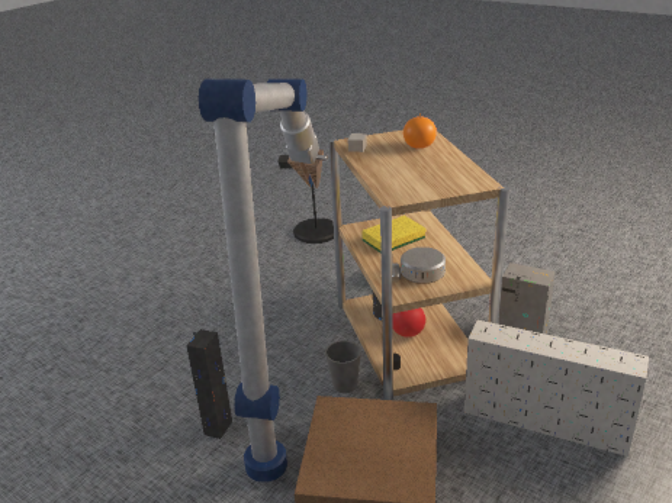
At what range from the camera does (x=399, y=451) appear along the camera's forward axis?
3.776 ft

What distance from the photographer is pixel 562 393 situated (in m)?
1.189

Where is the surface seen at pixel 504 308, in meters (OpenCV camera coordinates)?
(0.352, 0.118, 1.457)

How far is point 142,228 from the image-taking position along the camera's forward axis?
79.22 inches

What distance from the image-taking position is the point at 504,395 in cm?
124.4

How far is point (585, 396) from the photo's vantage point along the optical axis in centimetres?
117.2

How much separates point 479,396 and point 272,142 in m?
1.521

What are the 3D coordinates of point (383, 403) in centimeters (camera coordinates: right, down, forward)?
(8.6, 27.4, 125.1)

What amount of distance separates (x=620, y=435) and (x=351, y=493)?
1.550 feet

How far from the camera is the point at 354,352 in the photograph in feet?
4.495

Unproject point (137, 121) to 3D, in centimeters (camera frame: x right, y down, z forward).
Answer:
(-81.2, -53.3, 282.9)

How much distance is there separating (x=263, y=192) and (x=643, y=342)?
3.924 feet

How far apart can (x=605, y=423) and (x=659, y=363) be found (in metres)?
0.298

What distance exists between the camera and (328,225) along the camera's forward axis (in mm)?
1934

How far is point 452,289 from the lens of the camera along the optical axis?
4.205 feet

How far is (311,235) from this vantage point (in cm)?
188.9

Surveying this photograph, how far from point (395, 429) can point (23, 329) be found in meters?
0.930

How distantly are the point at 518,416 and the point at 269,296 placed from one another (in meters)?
0.673
